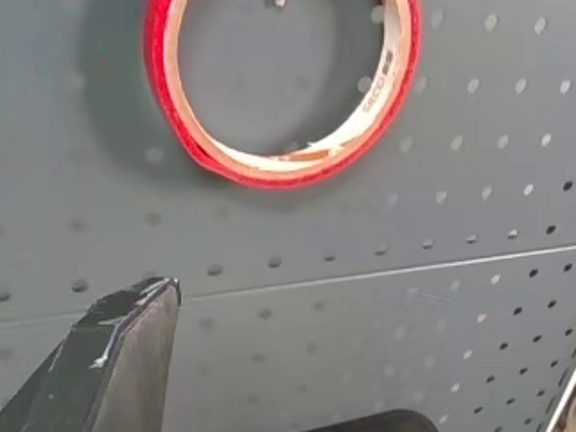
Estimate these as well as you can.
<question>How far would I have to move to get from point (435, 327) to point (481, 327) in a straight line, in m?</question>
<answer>0.031 m</answer>
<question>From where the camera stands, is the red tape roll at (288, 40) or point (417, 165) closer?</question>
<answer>The red tape roll at (288, 40)</answer>
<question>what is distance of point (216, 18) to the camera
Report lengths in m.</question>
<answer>0.221 m</answer>
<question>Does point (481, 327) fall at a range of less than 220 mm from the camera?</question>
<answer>No</answer>
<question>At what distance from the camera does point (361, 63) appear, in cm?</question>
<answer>25.1 cm</answer>
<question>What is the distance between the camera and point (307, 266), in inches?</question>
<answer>11.3 in</answer>
